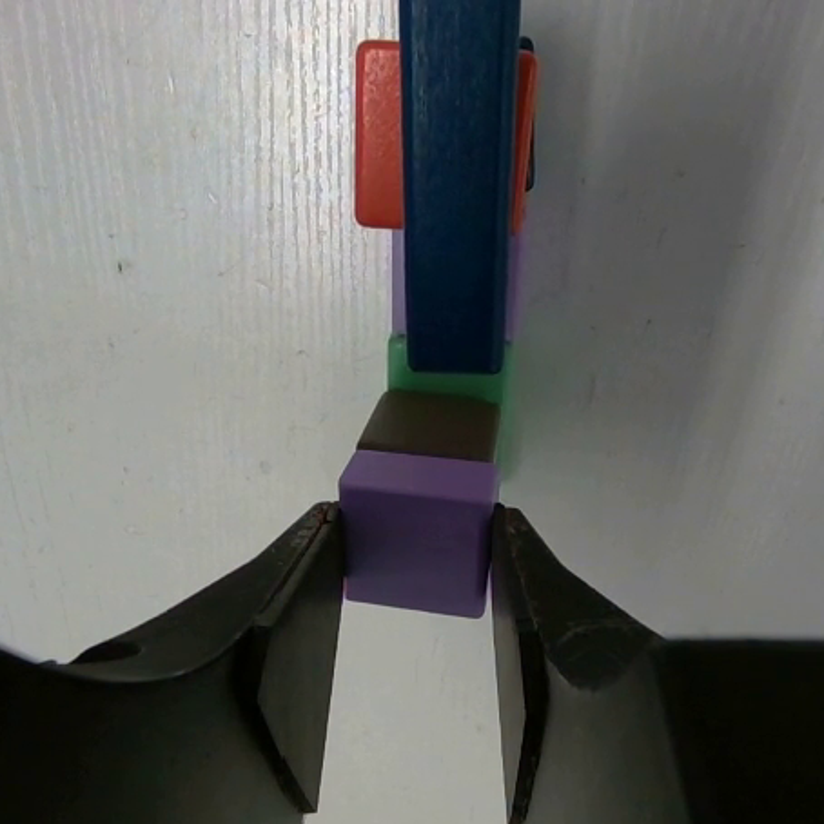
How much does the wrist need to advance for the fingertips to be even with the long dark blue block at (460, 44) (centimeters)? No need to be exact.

1 cm.

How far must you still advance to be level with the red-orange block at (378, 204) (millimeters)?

29 mm.

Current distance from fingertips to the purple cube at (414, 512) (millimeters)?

14 mm.

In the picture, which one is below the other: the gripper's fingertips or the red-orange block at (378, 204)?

The gripper's fingertips.

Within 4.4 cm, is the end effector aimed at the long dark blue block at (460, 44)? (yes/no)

No.

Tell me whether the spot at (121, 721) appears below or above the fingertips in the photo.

Below.

